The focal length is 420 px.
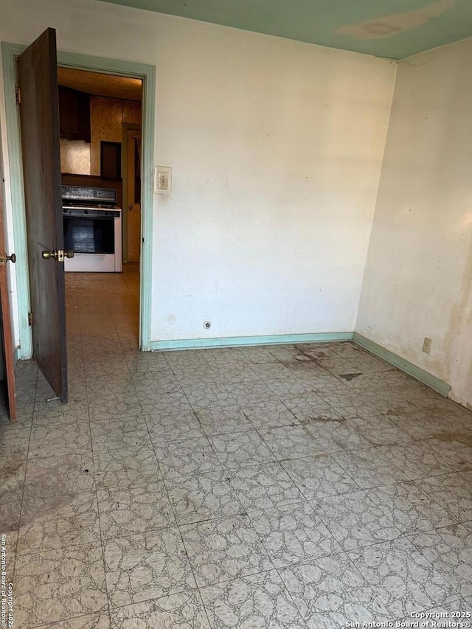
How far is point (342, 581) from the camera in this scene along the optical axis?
1.49m

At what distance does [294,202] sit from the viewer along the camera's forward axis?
3.53 m

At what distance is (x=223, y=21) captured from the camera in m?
2.88

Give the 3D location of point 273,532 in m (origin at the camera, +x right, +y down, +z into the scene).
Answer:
(0.15, 0.89, 1.69)

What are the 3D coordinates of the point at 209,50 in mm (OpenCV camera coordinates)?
(-189, -1902, 2990)

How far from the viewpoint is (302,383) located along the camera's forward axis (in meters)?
3.08

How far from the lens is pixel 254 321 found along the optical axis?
12.2 feet

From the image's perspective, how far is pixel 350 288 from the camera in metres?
3.96

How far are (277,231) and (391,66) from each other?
64.7 inches

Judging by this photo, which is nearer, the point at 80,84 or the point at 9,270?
the point at 9,270

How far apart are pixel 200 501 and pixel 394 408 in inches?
62.1

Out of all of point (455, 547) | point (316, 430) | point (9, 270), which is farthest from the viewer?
point (9, 270)

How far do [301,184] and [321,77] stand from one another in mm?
830

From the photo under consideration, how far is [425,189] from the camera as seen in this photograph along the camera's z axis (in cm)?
322

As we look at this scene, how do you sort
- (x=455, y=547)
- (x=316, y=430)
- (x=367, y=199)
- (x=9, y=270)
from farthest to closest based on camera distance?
(x=367, y=199), (x=9, y=270), (x=316, y=430), (x=455, y=547)

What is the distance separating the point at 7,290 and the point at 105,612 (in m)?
1.57

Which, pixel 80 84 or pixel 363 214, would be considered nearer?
pixel 363 214

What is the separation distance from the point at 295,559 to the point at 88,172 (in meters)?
6.59

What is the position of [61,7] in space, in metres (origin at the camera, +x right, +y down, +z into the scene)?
(-1.11, -1.96, 2.64)

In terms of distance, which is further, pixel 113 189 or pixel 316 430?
pixel 113 189

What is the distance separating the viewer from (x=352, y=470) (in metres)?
2.12

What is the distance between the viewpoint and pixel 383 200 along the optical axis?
12.0 feet

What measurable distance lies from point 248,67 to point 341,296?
2.08 m
